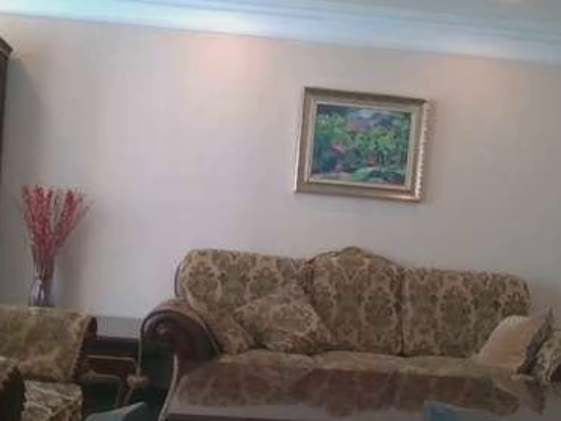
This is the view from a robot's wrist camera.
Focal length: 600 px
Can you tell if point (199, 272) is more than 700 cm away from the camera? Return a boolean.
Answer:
false
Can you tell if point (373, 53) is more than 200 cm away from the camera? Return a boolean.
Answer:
true
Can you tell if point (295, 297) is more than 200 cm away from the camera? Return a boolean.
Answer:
true
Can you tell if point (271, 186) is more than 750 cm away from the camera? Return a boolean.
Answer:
false
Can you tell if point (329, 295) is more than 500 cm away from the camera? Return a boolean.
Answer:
false
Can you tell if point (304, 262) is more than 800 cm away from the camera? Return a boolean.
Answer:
false
